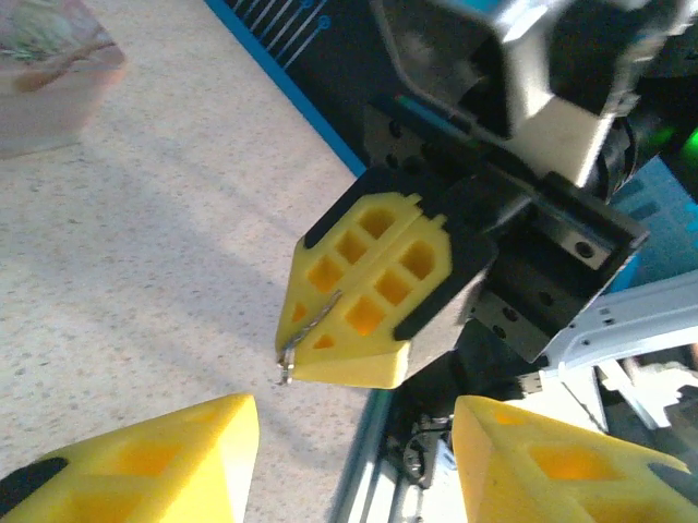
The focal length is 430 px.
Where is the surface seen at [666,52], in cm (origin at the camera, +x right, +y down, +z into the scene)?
(10.8, -7.1, 14.3)

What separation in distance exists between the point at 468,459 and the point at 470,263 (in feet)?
0.185

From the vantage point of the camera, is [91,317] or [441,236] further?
[91,317]

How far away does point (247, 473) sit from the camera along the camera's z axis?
0.086 metres

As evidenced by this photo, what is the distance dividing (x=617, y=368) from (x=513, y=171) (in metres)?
1.163

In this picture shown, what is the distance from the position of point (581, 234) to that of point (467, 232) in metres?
0.034

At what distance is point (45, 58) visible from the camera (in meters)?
0.246

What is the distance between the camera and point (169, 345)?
1.006 feet

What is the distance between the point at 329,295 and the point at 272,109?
0.494m

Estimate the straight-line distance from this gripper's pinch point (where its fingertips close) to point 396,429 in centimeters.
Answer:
35.8

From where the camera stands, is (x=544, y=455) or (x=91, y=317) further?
(x=91, y=317)

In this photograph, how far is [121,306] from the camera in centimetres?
29.6

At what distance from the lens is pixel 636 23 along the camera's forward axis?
0.283 ft

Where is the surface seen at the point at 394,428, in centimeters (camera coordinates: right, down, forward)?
(4.5, 16.7, 42.1)

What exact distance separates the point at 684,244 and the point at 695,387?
655 millimetres

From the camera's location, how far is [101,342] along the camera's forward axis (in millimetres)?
275

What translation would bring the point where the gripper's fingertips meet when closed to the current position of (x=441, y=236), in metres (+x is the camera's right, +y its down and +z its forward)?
(0.026, -0.041, 0.034)

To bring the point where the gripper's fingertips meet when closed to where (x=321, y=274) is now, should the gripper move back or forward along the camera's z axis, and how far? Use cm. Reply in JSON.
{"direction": "forward", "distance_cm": 4.4}

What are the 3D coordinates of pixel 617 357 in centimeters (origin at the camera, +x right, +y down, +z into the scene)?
(23.6, 8.5, 36.8)

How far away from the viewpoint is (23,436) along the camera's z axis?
22.4cm

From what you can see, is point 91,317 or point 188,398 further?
point 188,398

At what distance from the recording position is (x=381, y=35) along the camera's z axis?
0.598 m

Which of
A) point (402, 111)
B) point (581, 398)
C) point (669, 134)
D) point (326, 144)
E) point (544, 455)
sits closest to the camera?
point (544, 455)

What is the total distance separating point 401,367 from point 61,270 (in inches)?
10.07

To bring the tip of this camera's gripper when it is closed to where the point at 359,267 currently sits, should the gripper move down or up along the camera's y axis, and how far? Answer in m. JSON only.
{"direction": "up", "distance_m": 0.032}

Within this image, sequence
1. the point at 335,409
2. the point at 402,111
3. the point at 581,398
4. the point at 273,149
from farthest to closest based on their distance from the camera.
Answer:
the point at 581,398, the point at 273,149, the point at 335,409, the point at 402,111

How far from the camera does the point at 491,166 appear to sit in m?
0.138
